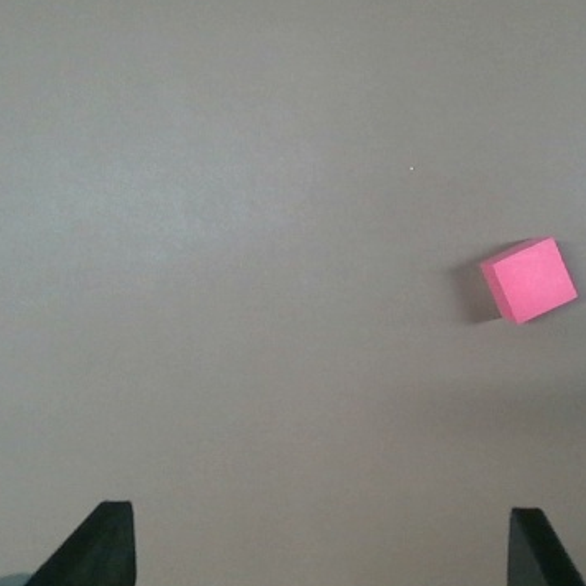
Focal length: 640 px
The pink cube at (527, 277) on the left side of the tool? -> no
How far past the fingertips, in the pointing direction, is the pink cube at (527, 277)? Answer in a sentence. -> The forward distance from the fingertips along the gripper's pointing direction to the pink cube at (527, 277) is 0.409 meters.
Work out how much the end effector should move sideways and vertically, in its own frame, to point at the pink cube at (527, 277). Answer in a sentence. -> In the gripper's own frame, pointing the fingers straight at the pink cube at (527, 277) calls for a shift of 0.156 meters right and 0.048 meters up.
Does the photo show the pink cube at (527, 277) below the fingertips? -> No.
